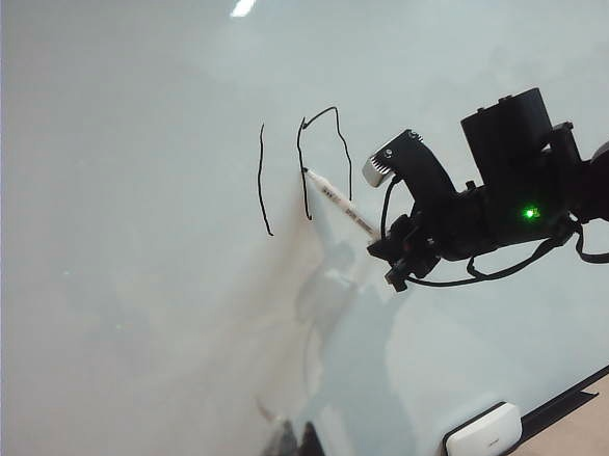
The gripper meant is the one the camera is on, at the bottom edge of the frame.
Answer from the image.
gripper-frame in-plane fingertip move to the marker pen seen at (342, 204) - 0.6 cm right, then 13.0 cm down
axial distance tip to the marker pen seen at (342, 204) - 42.1 cm
